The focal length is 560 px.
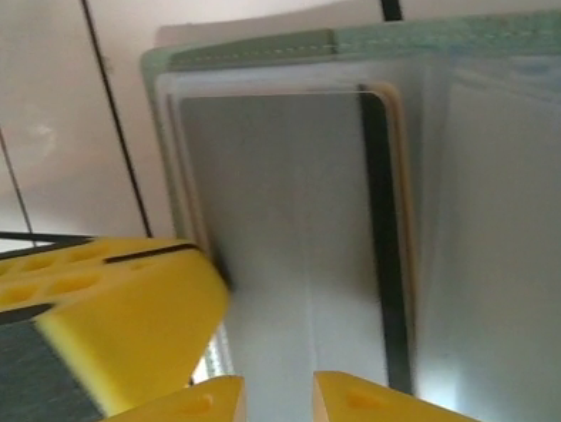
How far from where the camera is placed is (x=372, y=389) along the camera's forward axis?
0.08m

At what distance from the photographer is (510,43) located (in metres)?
0.08

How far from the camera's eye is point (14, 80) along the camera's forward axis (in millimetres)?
210

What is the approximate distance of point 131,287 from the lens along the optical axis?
0.370ft

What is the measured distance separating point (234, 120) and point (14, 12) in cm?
11.4

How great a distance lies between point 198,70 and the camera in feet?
0.44

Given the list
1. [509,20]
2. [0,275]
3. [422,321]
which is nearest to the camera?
[509,20]

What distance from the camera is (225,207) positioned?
0.467 ft

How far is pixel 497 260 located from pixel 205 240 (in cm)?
8.0

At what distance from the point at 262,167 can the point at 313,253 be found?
0.074ft

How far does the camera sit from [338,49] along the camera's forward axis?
10.5 centimetres

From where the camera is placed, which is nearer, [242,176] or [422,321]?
[422,321]

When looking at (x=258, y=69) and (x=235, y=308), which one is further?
(x=235, y=308)

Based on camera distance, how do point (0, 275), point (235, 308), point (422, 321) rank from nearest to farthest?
point (422, 321), point (0, 275), point (235, 308)

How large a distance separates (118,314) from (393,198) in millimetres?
57

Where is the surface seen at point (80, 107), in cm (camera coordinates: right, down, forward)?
(-6.5, -3.4, 18.1)

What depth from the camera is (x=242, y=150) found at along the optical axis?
0.431 ft

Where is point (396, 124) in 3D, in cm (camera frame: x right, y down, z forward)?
(2.1, -1.5, 10.1)

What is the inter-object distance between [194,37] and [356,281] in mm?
68

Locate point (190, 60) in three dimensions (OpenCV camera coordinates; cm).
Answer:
(-2.2, -3.7, 13.6)

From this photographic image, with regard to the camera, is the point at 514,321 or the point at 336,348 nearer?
the point at 514,321

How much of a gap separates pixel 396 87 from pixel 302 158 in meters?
0.03

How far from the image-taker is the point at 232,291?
0.15m
